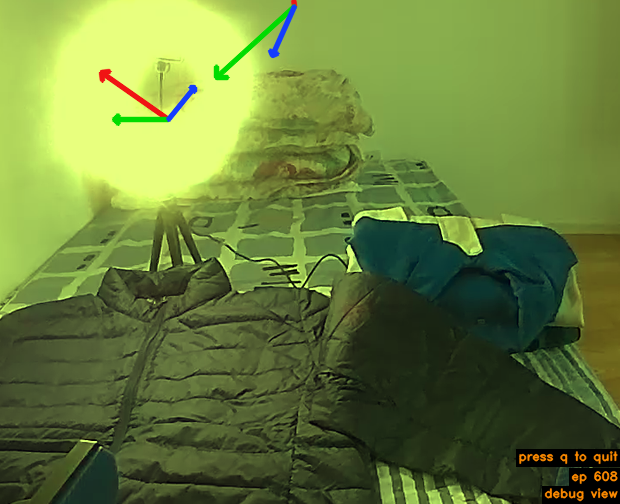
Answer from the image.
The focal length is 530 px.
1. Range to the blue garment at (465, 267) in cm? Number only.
67.6
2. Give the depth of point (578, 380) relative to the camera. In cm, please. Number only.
60.3
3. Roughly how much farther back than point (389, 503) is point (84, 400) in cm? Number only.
13.0
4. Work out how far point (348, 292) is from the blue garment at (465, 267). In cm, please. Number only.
16.0
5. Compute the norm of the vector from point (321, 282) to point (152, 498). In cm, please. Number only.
54.6
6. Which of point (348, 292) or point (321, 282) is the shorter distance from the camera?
point (348, 292)
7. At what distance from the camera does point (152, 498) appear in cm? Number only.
43.3
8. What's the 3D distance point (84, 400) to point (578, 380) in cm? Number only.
61.8
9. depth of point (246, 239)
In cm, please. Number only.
111.6
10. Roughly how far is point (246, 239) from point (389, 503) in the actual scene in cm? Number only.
74.1
